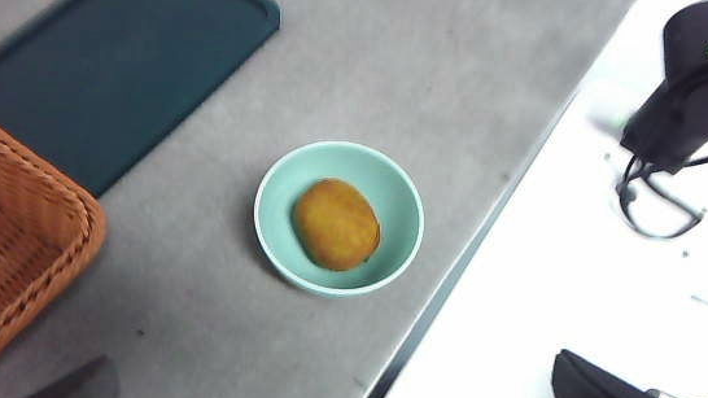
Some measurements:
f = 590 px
> How far is the brown wicker basket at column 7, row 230 from my fingertips? [centimetres] Roughly is fine. Use a full sentence.
The distance separating the brown wicker basket from the fingertips is 38 cm.
> How far forward until the jaws are level with the mint-green bowl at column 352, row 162? [centimetres] Roughly is fine. Use a full sentence.
In the pointing direction, the distance still to close between the jaws and the mint-green bowl is 33 cm.
> Is the gripper pointing at the mint-green bowl tightly enough, meaning within 3 cm? Yes or no?
No
